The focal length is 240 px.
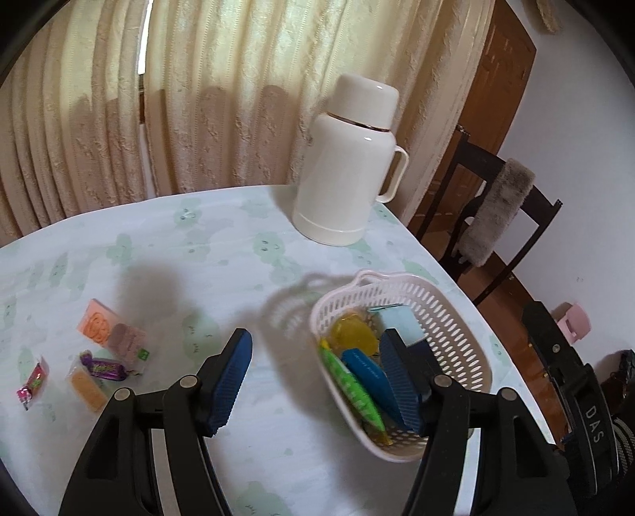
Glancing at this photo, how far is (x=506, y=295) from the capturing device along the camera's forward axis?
1.677 m

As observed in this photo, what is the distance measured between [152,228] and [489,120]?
2.033 m

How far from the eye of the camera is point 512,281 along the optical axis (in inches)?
65.42

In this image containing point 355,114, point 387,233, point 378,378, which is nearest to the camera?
point 378,378

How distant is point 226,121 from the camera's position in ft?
2.185

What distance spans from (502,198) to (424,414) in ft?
2.507

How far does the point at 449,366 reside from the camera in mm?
230

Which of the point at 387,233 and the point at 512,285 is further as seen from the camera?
the point at 512,285

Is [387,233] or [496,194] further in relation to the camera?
[496,194]

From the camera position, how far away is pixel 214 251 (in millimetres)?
311

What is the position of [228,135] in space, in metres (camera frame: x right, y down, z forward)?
(-0.298, -0.456, 0.705)

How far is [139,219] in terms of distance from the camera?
307 millimetres

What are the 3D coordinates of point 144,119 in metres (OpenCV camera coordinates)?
(-0.532, -0.466, 0.509)

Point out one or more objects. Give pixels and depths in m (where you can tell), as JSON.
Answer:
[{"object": "green packet", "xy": [351, 391], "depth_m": 0.143}, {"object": "orange pack", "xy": [97, 323]}, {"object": "white thermos jug", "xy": [349, 166], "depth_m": 0.290}, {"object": "white perforated basket", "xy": [448, 317], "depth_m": 0.239}, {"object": "pink candy", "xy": [33, 383]}, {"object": "brownish pack", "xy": [127, 341], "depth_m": 0.188}]

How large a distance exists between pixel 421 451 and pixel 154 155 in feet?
3.103

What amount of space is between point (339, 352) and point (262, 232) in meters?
0.219

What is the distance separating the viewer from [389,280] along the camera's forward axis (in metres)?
0.248

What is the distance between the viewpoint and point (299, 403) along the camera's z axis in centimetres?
20.7
